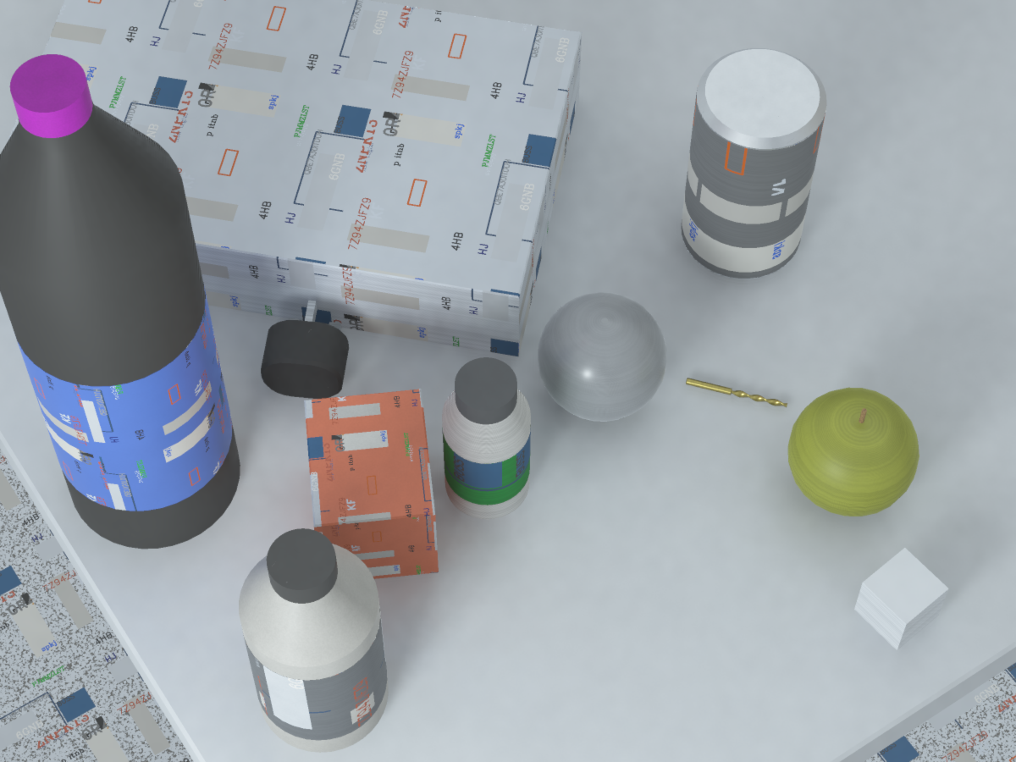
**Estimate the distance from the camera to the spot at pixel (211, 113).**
about 117.9 centimetres

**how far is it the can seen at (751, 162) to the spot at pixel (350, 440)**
about 24.6 centimetres

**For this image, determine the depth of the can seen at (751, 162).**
about 109.9 centimetres

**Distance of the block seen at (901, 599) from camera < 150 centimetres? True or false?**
true

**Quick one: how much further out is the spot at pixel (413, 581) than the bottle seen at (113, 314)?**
about 16.6 centimetres

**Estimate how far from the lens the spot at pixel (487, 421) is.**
about 104.2 centimetres

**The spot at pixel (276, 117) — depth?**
about 117.7 centimetres

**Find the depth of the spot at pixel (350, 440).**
about 106.4 centimetres

